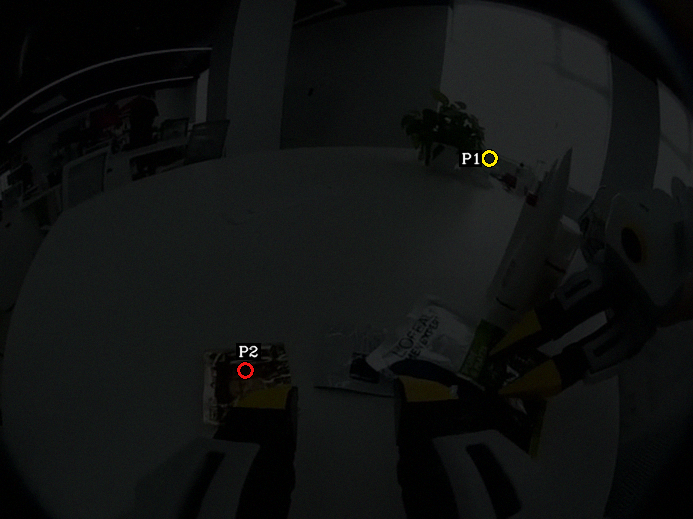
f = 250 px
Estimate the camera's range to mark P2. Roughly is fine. Mark P2 is at a depth of 15 centimetres.
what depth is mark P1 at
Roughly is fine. Relative to the camera, mark P1 sits at a depth of 191 centimetres.
